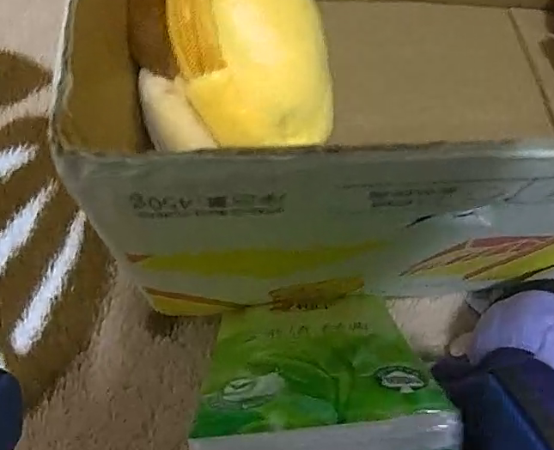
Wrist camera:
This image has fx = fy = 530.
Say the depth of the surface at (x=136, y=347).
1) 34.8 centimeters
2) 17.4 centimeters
2)
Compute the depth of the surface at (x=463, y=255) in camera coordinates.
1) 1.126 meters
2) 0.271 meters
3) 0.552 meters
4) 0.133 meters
4)
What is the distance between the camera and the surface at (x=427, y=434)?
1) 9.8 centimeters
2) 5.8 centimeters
1)
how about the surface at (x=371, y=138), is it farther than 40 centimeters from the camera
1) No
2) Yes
1)
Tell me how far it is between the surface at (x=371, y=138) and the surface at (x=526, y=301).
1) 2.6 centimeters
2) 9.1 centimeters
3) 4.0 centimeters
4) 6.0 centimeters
2)
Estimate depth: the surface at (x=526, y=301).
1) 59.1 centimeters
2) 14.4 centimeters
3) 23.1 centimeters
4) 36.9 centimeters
2)
